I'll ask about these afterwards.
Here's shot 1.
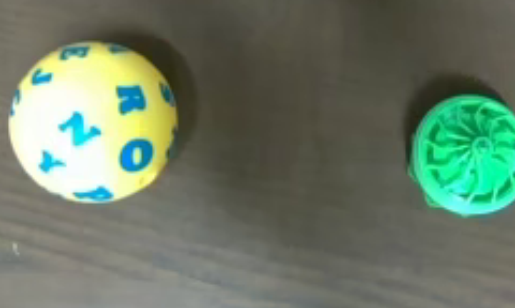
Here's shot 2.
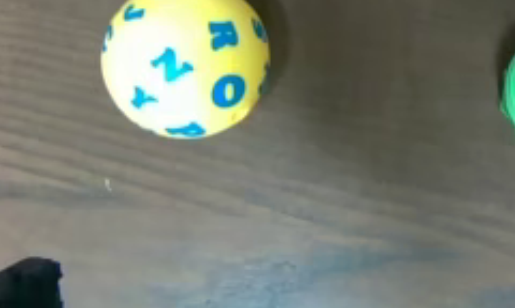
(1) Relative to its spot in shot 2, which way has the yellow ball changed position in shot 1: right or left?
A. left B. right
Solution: A
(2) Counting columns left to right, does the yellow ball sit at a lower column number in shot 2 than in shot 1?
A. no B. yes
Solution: A
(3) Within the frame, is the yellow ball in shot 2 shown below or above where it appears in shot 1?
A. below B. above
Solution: B
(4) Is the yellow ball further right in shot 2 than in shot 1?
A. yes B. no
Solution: A
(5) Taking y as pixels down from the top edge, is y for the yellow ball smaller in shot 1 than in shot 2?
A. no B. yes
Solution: A
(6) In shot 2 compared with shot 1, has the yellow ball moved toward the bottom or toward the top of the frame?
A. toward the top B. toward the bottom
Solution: A
